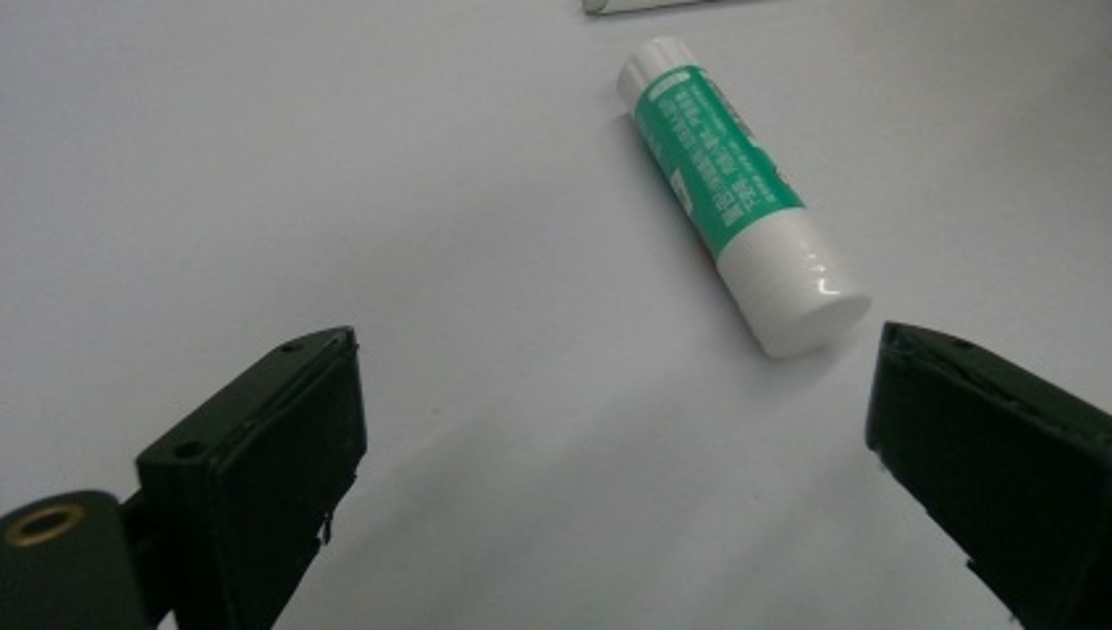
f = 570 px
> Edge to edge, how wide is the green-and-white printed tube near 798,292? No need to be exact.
2 cm
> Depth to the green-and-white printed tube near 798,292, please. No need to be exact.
12 cm
